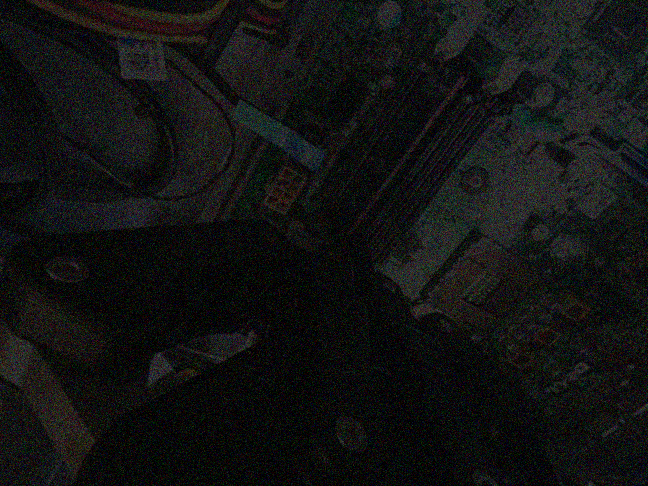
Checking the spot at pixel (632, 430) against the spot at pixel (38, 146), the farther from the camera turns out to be the spot at pixel (632, 430).
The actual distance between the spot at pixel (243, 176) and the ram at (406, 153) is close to 2.7 inches.
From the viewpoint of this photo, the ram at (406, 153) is 6.2 inches away.
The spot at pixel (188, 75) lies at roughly 6.1 inches from the camera.
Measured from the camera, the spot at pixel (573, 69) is 5.9 inches away.
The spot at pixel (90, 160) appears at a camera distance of 7.1 inches.
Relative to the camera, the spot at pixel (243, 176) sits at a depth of 7.0 inches.
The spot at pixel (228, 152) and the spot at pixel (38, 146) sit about 2.7 inches from each other.
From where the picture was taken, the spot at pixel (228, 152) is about 6.9 inches away.
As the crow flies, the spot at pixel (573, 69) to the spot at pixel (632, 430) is 8.1 inches.
